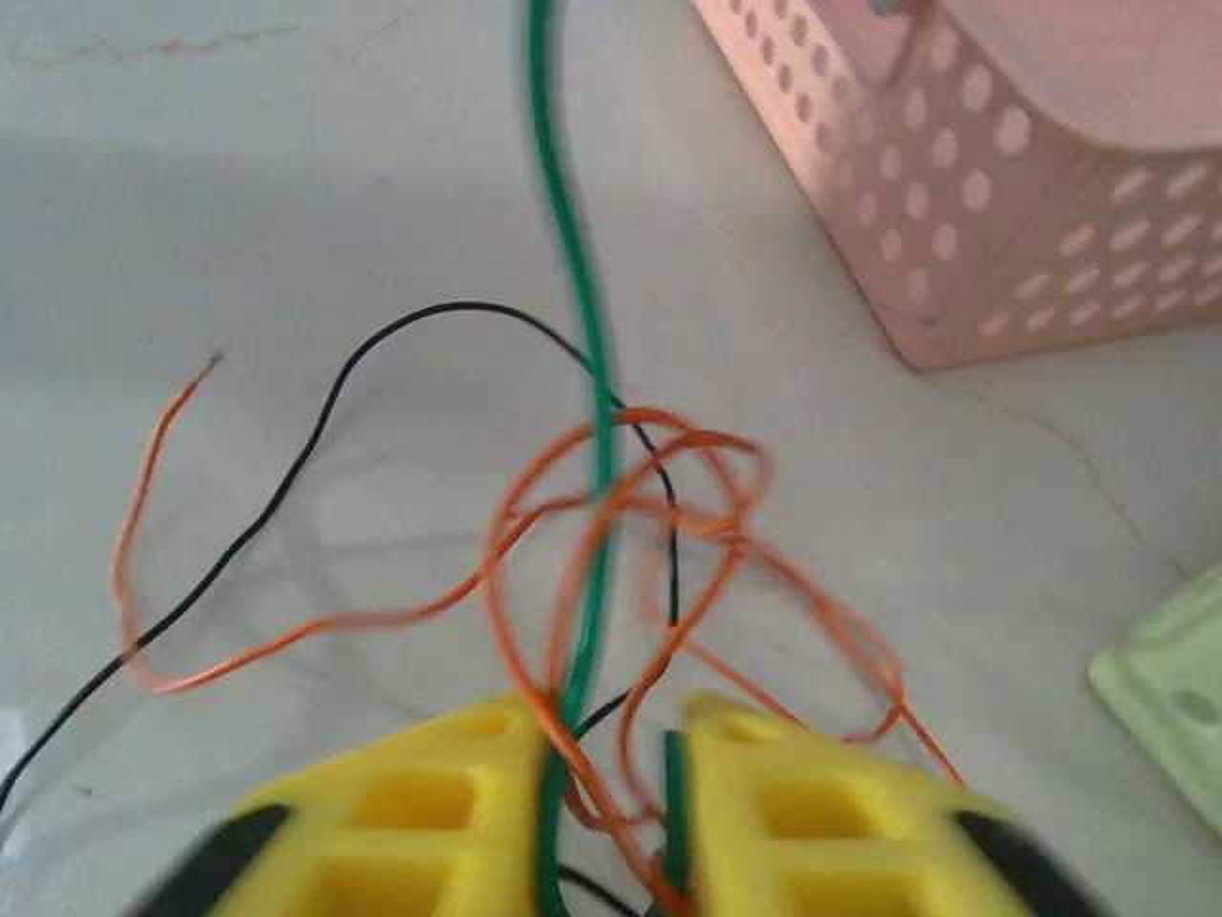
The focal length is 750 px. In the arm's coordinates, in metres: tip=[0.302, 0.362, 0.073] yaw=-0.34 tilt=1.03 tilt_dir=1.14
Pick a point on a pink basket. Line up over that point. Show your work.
Pink basket: pixel (1007, 163)
Going straight down, the gripper lands at: (569, 793)
Gap right in the image ≈ 0.081 m
Gap up in the image ≈ 0.113 m
Image right, in the arm's axes = (cos(yaw), sin(yaw)) = (cos(-0.34), sin(-0.34)) = (0.943, -0.333)
Image up, in the arm's axes = (-sin(yaw), cos(yaw)) = (0.333, 0.943)
Move = gap right × image right + gap up × image up = 0.081 × (0.943, -0.333) + 0.113 × (0.333, 0.943) = (0.114, 0.080) m
New position = tip + move = (0.302, 0.362) + (0.114, 0.080) = (0.416, 0.442) m
Length of the move = √(0.114² + 0.080²) = 0.139 m
Lined up before the move (within 0.02 m)? 0.139 ≥ 0.02, so no
